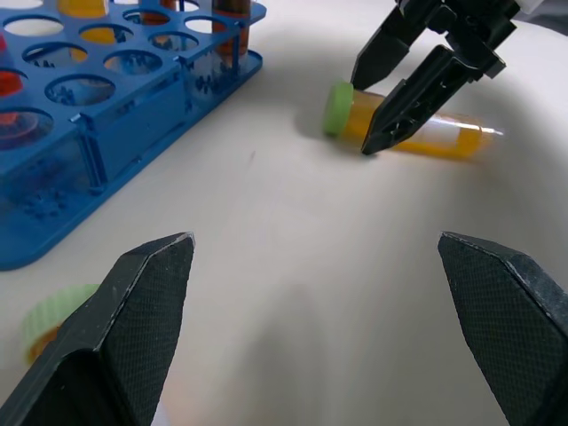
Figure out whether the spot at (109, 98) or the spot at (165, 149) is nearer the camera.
The spot at (109, 98).
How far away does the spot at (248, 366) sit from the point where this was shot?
12.5 centimeters.
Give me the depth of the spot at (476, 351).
8.2 centimeters.
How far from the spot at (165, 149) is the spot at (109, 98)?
5.1 centimeters.
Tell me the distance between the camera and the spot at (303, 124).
23.8 centimeters.
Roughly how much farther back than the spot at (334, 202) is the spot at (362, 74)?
6.3 centimeters.
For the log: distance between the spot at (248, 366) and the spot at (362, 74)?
21.3 centimeters.
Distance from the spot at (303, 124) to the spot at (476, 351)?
18.5 centimeters.
